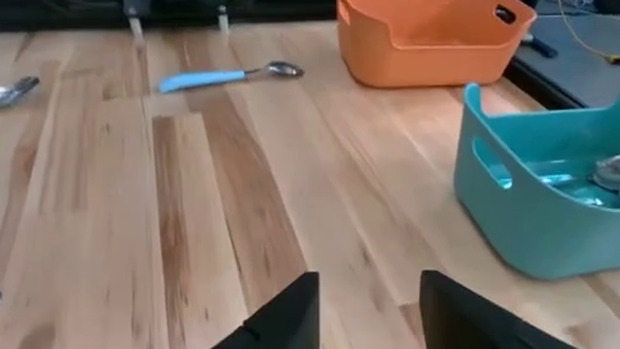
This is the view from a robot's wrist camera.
* **TCP correction for the light blue handle at (x=193, y=78):** 0.15m to the left, 0.04m up
* **TCP correction for the spoon at (x=281, y=69):** 0.07m to the left, 0.05m up
* **the teal bin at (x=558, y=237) separation from fingertips:** 0.18m
* **axial distance tip to the light blue handle at (x=193, y=78):** 0.35m
* **camera-to-spoon at (x=281, y=69) distance:** 0.46m
